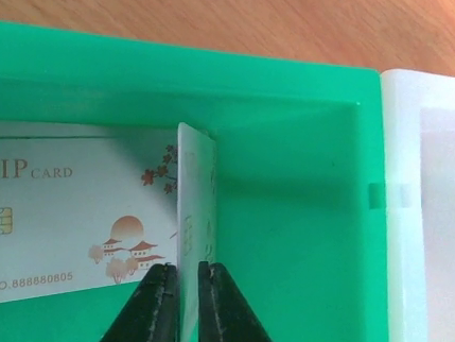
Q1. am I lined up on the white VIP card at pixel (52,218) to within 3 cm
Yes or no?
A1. No.

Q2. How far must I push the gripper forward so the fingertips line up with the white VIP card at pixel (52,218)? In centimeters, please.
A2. 4.7

